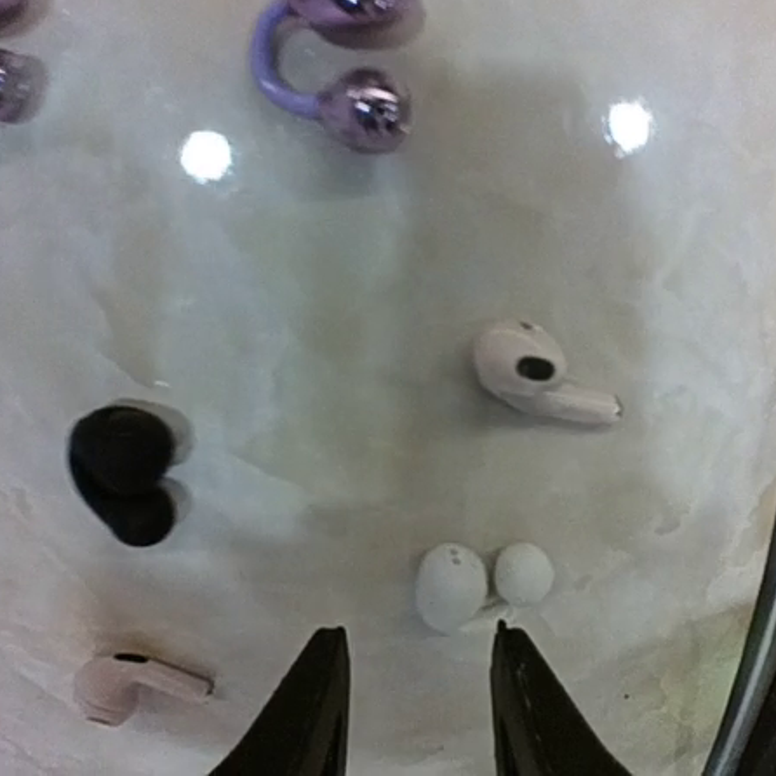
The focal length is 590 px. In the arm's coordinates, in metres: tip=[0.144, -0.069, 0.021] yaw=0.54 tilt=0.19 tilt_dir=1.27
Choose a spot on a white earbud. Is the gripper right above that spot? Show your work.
White earbud: pixel (517, 359)
Where the gripper would land: (402, 569)
Error right in the picture: about 0.016 m
Error up in the picture: about 0.050 m
Picture right, in the arm's axes = (cos(yaw), sin(yaw)) = (cos(0.54), sin(0.54)) = (0.858, 0.514)
Picture up, in the arm's axes = (-sin(yaw), cos(yaw)) = (-0.514, 0.858)
Move = error right * picture right + error up * picture up = 0.016 * (0.858, 0.514) + 0.050 * (-0.514, 0.858) = (-0.012, 0.051) m
Goal = tip + move = (0.144, -0.069) + (-0.012, 0.051) = (0.132, -0.018) m
Length of the move = sqrt((-0.012)^2 + 0.051^2) = 0.052 m
Lined up (within 0.02 m)? 0.052 >= 0.02, so no
